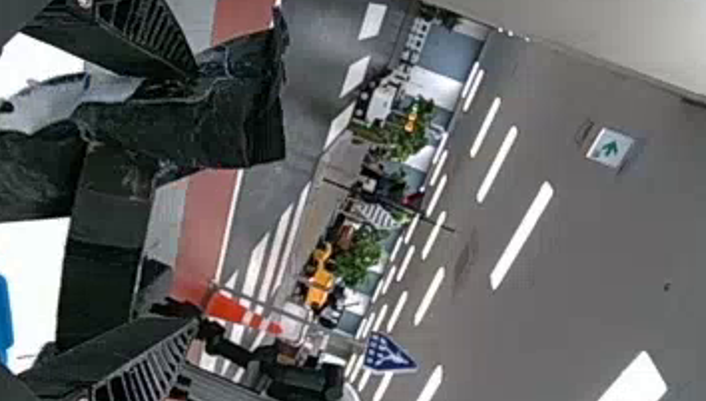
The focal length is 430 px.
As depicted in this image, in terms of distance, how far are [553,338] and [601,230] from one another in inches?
34.18

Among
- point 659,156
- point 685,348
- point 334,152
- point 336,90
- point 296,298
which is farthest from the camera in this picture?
point 296,298

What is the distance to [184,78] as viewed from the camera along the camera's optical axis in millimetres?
204

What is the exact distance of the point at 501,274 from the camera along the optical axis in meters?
4.668

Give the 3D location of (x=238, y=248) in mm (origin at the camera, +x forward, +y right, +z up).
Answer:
(4409, -1172, -491)

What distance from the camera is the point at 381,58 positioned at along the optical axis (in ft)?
25.964

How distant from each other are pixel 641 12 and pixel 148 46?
217.0 centimetres

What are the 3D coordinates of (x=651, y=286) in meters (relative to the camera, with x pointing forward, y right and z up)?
(2.366, 1.651, -0.477)

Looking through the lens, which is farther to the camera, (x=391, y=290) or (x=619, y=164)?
(x=391, y=290)

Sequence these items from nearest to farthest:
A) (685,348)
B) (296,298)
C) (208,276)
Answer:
(685,348) → (208,276) → (296,298)

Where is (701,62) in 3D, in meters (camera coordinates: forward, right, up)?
(1.822, 1.481, 0.587)

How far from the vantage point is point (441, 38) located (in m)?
8.806

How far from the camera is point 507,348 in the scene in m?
3.891

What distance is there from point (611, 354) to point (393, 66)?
24.390 ft

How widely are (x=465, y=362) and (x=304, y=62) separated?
3.634m

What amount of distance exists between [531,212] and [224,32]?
3.389 m

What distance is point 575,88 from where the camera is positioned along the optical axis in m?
4.541

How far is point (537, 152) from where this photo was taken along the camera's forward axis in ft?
16.521

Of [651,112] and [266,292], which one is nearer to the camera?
[651,112]

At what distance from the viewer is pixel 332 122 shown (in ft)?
20.768

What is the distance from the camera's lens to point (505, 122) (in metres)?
6.827

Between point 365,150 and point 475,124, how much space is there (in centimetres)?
219.2

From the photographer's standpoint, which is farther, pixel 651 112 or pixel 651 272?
pixel 651 112
